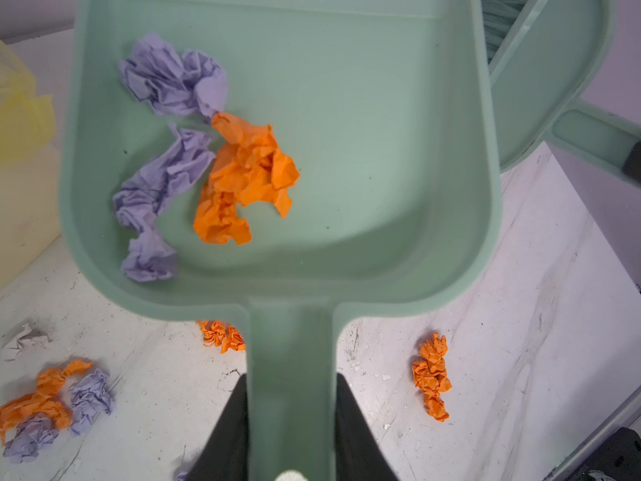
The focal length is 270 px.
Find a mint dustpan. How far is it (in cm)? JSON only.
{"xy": [365, 79], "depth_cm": 11.4}
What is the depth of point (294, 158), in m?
0.112
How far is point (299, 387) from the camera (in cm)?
7.4
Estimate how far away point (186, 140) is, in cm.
10.5
